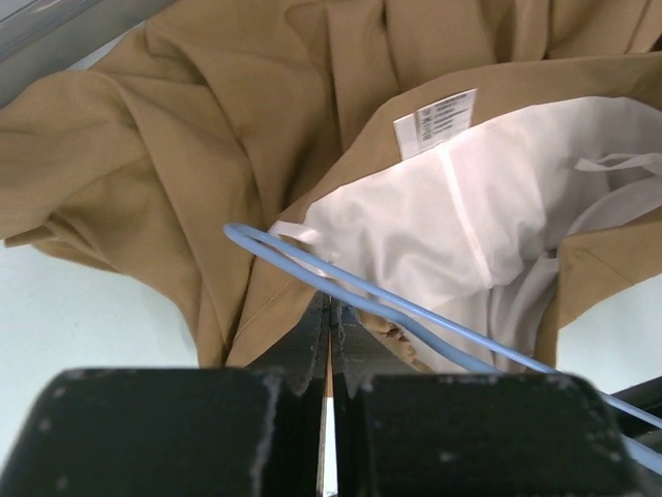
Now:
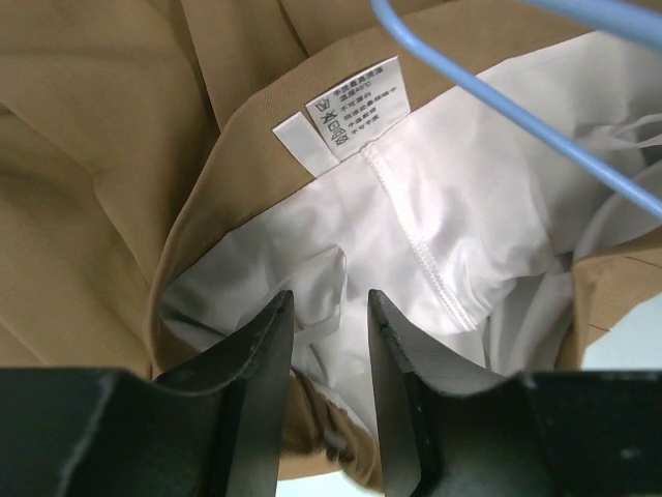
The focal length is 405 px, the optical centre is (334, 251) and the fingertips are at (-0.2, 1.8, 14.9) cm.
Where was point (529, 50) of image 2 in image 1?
[546, 101]
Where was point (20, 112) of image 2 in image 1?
[213, 84]
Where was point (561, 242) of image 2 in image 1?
[550, 238]
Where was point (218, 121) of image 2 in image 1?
[339, 114]
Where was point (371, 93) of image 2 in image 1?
[454, 110]
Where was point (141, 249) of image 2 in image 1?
[267, 187]
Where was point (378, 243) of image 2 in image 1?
[434, 212]
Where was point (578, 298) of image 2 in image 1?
[562, 272]
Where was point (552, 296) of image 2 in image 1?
[543, 272]
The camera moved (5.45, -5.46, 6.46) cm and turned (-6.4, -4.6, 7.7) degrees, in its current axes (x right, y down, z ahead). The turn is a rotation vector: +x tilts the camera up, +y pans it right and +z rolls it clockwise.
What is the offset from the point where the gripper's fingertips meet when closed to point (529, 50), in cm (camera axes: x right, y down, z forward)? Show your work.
Same point in image 1: (546, 101)
Lens distortion: small
Corrected for the turn = (546, 101) rotated by (6.4, 4.6, -7.7) degrees = (575, 6)
Disparity in x = 575 - 529 = 46 px
Pixels from centre = 575 - 334 = 241 px
Depth = (focal length * move right - pixels from centre * move ahead) / disparity = (405 * 5.45 - 241 * 6.46) / 46 = (2207.25 - 1556.86) / 46 = 650.39 / 46 = 14.1 cm
Right of the camera ≈ 6.9 cm
Down from the camera ≈ -7.1 cm
Offset = (right, down, depth) - fingertips = (6.9, -7.1, 14.1) - (-0.2, 1.8, 14.9) = (7.1, -8.9, -0.8) cm
If I closed now, would that point be between the fingertips? no
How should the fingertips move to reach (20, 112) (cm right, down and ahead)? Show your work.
Same point in image 1: (213, 84)
Lens distortion: small
Corrected for the turn = (213, 84) rotated by (6.4, 4.6, -7.7) degrees = (218, 50)
Disparity in x = 218 - 20 = 198 px
Pixels from centre = 218 - 334 = -116 px
Depth = (focal length * move right - pixels from centre * move ahead) / disparity = (405 * 5.45 - (-116) * 6.46) / 198 = (2207.25 - (-749.36)) / 198 = 2956.61 / 198 = 14.9 cm
Right of the camera ≈ -11.7 cm
Down from the camera ≈ -5.2 cm
Offset = (right, down, depth) - fingertips = (-11.7, -5.2, 14.9) - (-0.2, 1.8, 14.9) = (-11.5, -7.0, 0.0) cm
If I closed now, would that point be between the fingertips? no
